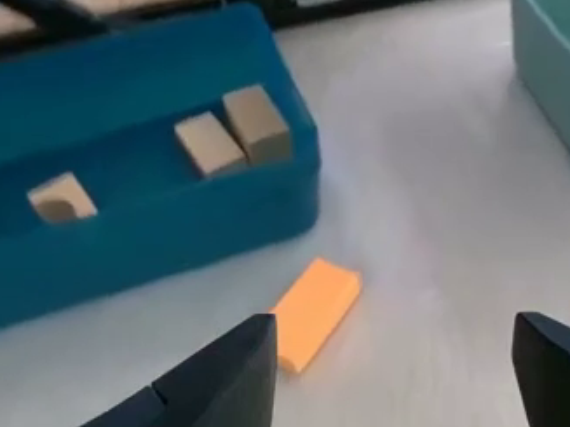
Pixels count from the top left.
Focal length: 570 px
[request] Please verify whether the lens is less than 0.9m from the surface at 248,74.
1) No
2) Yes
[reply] 2
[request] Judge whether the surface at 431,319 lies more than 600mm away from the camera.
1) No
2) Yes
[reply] 1
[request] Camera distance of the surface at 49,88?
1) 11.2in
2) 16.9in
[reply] 2
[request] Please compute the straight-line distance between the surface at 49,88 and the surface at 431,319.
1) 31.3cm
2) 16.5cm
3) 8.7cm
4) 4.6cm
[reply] 1
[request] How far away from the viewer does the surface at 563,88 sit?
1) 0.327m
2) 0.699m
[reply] 1
